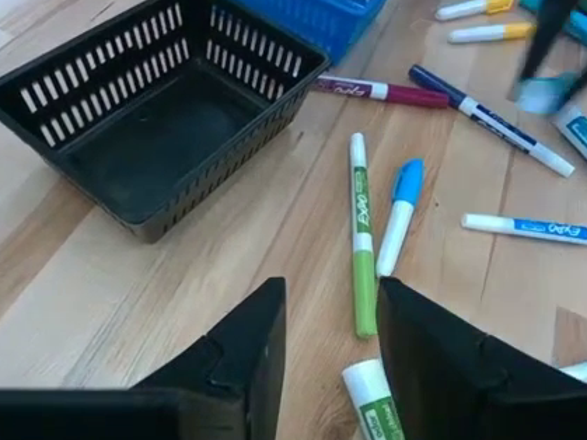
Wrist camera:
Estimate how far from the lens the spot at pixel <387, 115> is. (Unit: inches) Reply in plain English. The distance between the lens and the spot at pixel <387, 115> is 12.8 inches.
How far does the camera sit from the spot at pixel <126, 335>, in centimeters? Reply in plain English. The spot at pixel <126, 335> appears at a camera distance of 21.8 centimeters.
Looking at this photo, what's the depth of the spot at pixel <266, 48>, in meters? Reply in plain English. In this image, the depth of the spot at pixel <266, 48> is roughly 0.286 meters.
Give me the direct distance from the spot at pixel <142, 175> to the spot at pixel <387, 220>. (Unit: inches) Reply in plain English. Going straight from the spot at pixel <142, 175> to the spot at pixel <387, 220> covers 5.9 inches.
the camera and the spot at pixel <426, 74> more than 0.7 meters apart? nope
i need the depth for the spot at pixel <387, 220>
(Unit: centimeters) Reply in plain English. The camera sees the spot at pixel <387, 220> at a depth of 27.6 centimeters.
